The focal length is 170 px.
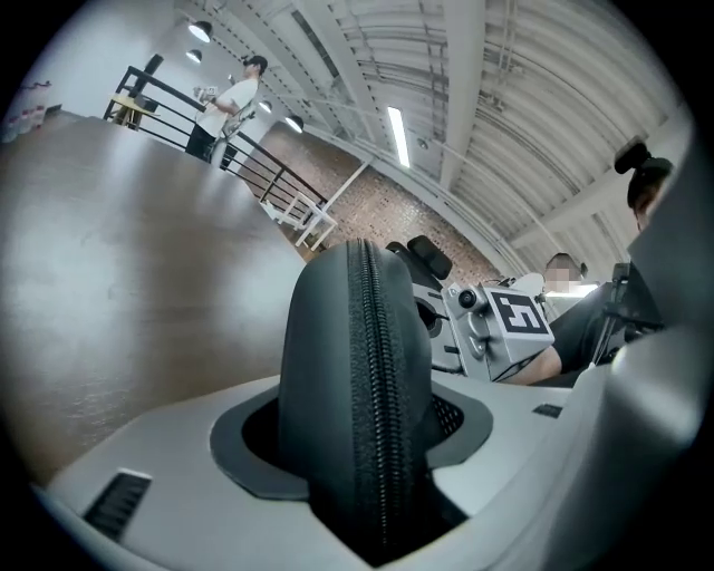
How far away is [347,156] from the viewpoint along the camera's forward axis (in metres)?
3.989

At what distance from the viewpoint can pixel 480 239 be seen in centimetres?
294.1

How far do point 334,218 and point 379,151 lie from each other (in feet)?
6.330

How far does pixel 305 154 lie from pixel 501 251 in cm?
575.0

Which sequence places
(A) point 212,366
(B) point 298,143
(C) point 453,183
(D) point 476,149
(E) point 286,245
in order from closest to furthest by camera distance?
(A) point 212,366, (E) point 286,245, (D) point 476,149, (C) point 453,183, (B) point 298,143

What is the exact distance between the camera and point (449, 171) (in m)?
2.211

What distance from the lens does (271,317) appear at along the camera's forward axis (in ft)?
0.887

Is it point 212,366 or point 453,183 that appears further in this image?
point 453,183

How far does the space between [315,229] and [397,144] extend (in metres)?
2.540

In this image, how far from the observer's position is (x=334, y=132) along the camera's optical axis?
3.968m

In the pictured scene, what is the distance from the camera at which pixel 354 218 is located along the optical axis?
3897mm

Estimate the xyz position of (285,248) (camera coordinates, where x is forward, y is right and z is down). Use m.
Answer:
(0.519, -0.217, -0.099)

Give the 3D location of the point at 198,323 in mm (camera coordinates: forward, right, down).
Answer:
(161, -189, 56)

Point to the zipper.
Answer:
(379, 424)

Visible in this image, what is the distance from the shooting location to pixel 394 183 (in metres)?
3.613

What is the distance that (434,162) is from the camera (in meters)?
2.739

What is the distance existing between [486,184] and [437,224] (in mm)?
1290

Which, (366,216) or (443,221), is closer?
(443,221)
